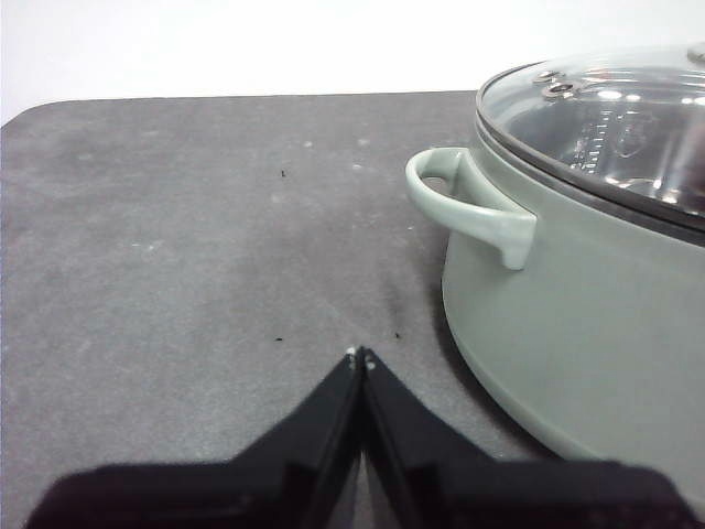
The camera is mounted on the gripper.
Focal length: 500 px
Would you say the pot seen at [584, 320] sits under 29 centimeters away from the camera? Yes.
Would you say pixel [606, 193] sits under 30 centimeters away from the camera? Yes.
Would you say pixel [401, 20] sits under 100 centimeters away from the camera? Yes.
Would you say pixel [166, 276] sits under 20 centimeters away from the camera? No.
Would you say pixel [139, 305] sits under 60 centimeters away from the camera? Yes.
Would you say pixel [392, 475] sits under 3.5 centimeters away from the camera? No.
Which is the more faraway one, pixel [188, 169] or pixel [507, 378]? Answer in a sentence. Pixel [188, 169], it's more distant.
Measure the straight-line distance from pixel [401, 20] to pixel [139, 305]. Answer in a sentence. It comes to 54.4 centimeters.
